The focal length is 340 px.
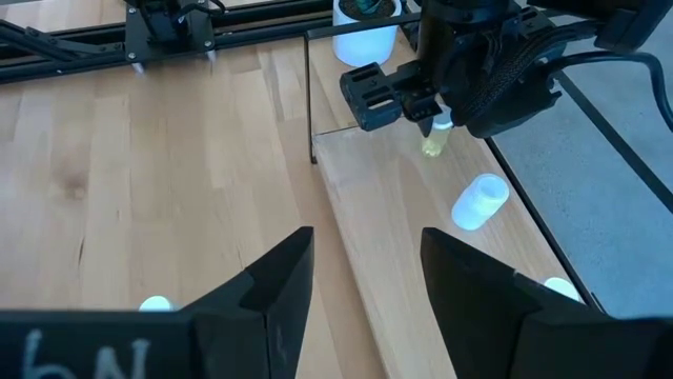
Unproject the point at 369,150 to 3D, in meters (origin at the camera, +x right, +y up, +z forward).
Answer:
(0.040, 0.043, 0.389)

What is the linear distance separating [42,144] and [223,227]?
277mm

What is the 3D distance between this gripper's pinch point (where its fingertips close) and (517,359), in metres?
0.056

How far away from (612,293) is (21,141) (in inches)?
66.44

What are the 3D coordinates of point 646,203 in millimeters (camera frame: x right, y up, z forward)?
(1324, -68, 1424)

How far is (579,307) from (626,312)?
61.74 inches

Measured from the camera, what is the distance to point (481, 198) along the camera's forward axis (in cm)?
30.2

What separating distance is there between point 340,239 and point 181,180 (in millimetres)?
209

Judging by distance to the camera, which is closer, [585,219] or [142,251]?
[142,251]

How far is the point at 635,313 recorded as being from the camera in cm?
119.3

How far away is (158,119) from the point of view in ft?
1.511

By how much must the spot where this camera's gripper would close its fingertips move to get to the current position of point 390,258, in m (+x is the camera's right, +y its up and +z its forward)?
(0.043, -0.049, 0.216)

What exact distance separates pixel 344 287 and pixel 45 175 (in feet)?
1.280

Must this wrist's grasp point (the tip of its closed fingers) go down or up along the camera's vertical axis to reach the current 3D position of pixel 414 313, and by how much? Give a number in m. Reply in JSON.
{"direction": "down", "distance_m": 0.093}

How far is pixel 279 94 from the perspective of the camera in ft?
1.609

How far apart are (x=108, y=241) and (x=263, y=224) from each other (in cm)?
17.1

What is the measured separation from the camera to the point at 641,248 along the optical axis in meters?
1.319

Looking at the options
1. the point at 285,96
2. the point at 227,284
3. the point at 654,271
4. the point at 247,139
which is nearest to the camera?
the point at 227,284

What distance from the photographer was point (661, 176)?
1.495 metres

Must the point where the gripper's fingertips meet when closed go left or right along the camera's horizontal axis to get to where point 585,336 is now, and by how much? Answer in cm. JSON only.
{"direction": "right", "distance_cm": 2.2}

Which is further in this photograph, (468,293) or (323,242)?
(323,242)

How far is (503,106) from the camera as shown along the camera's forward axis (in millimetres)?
241

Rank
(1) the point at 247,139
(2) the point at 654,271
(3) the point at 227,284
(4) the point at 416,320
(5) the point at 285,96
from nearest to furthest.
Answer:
(3) the point at 227,284 → (4) the point at 416,320 → (1) the point at 247,139 → (5) the point at 285,96 → (2) the point at 654,271

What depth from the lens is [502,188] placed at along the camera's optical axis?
0.987 ft

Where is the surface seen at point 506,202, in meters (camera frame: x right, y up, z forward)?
(0.181, -0.016, 0.356)

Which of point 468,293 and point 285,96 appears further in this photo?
point 285,96

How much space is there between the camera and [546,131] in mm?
1595
